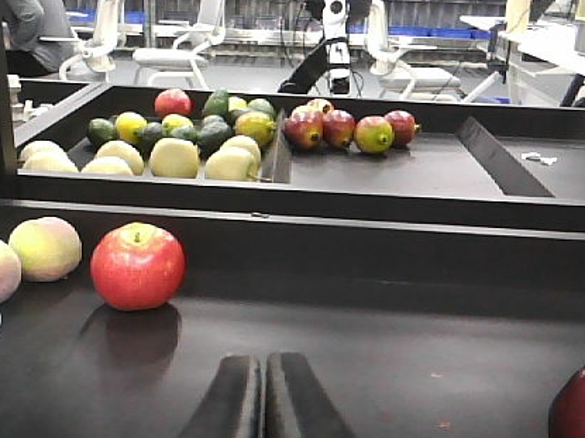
### In terms of distance from the camera, does the spot at pixel 368,157 exceed the spot at pixel 465,211?
Yes

### In terms of distance from the camera, does the spot at pixel 162,155 exceed the spot at pixel 372,199?
Yes

### In terms of distance from the camera, does the spot at pixel 20,223 exceed the spot at pixel 220,434?
Yes

### How much is the distance from the spot at pixel 317,179 to the spot at pixel 162,155? In millimeters, please.
About 279 mm

